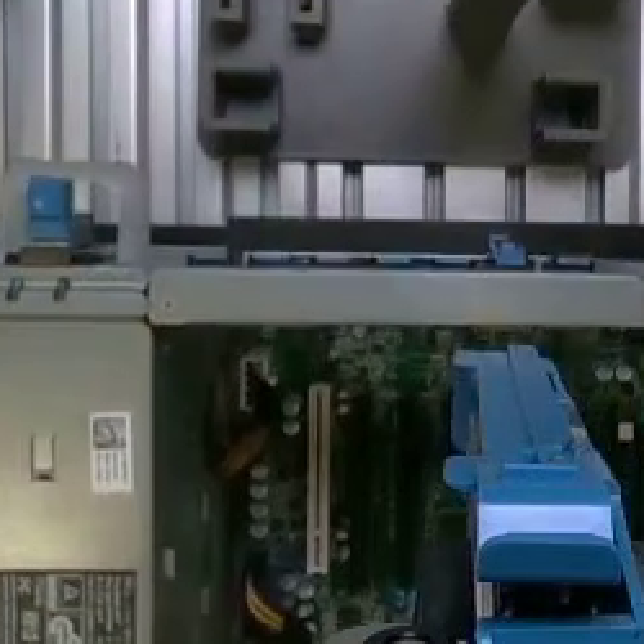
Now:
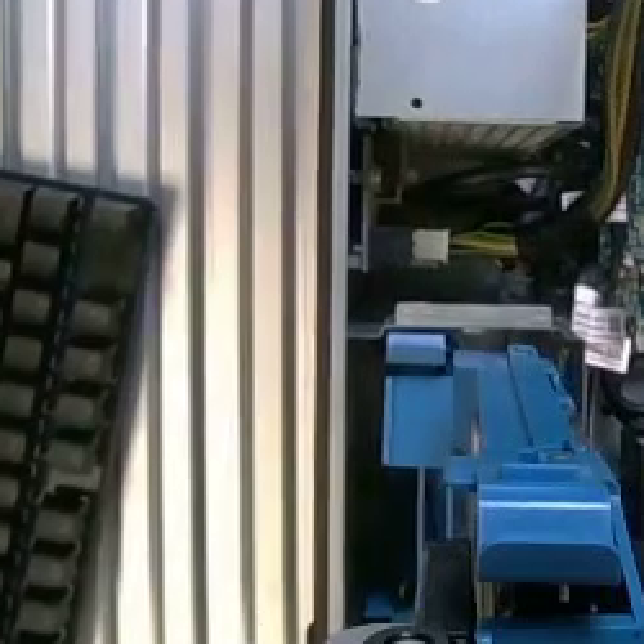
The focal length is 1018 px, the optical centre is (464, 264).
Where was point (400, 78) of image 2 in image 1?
out of view
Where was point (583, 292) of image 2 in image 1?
out of view
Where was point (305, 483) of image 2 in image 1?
out of view
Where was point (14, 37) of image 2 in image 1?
out of view
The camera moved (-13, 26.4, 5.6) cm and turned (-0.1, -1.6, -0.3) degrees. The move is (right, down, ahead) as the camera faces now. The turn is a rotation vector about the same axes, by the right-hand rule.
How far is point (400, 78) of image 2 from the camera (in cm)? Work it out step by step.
Same point in image 1: out of view, so can't triangulate
Depth by eye ≈ 27.7 cm
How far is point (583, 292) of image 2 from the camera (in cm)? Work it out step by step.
Same point in image 1: out of view, so can't triangulate
Depth by eye ≈ 37.3 cm
